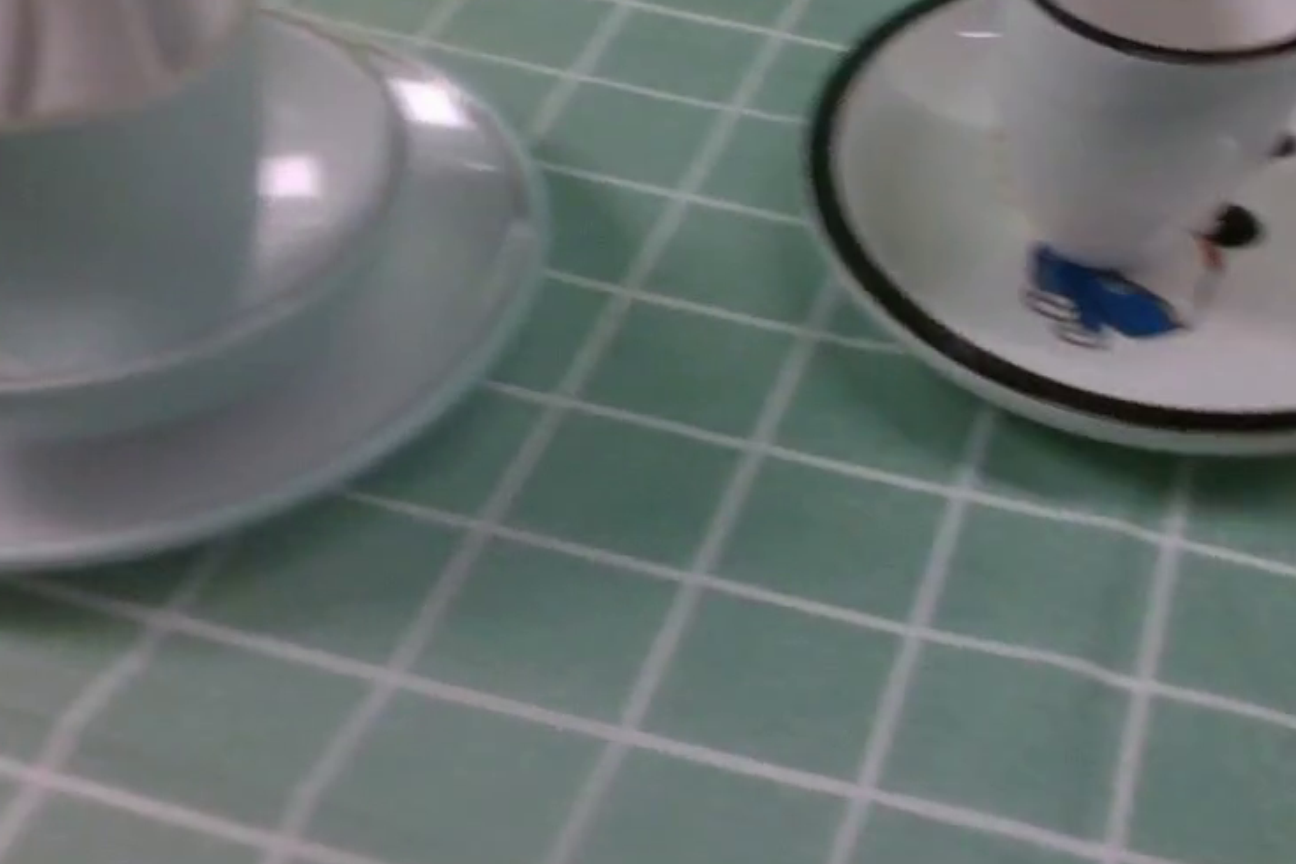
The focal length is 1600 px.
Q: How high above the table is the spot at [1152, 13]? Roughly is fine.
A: Approx. 0.06 metres.
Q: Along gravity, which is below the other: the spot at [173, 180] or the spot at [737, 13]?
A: The spot at [737, 13].
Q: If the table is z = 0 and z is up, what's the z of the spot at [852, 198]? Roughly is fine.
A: Approx. 0.02 metres.
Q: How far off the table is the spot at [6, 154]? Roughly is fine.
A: Approx. 0.09 metres.
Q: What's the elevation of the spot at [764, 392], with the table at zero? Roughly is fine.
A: Approx. 0.00 metres.
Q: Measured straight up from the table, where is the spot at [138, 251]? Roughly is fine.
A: Approx. 0.06 metres.
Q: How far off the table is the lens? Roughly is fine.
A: Approx. 0.28 metres.
